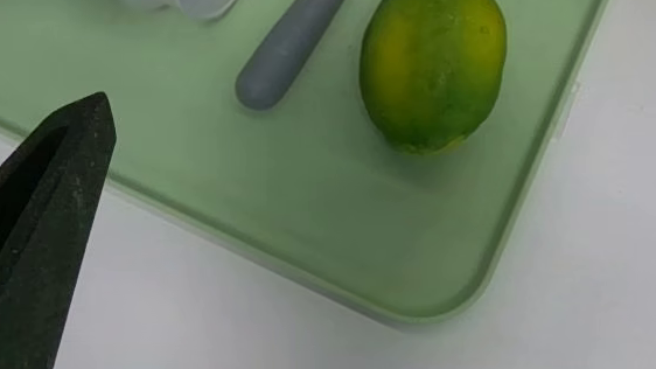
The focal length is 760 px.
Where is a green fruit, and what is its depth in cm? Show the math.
Location: (434, 36)
Edge pixels: (362, 54), (502, 69)
Size in the image = sqrt((502 - 362)**2 + (69 - 54)**2) = 141 px
Actual size ~ 6.0 cm
Distance from the camera = focal length * actual size / size in the image = 760 * 6.0 / 141 = 32.3 cm
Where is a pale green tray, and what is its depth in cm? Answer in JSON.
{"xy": [377, 223], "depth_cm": 35.7}
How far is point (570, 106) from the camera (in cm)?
36.3
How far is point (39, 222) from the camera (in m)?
0.090
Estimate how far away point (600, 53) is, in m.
0.369
